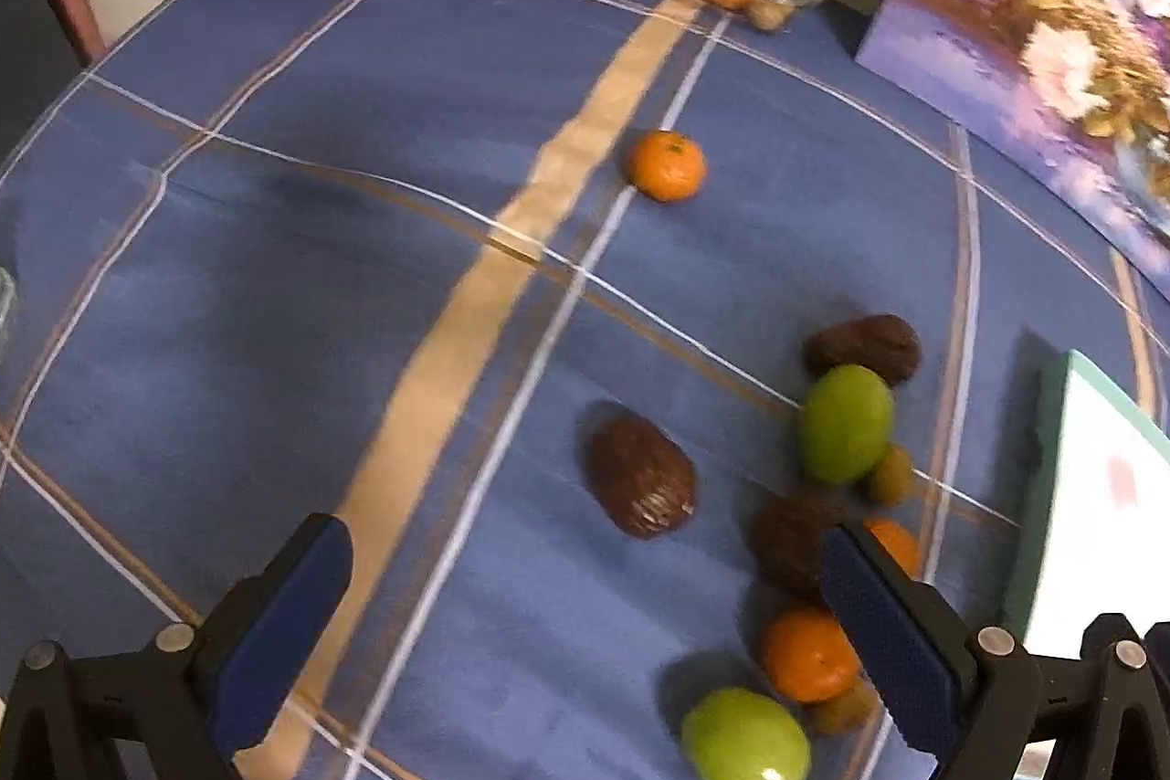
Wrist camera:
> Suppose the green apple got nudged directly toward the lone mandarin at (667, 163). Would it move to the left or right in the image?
left
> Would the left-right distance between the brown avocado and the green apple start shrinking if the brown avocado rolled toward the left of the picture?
no
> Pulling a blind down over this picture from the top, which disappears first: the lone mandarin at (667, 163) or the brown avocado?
the lone mandarin
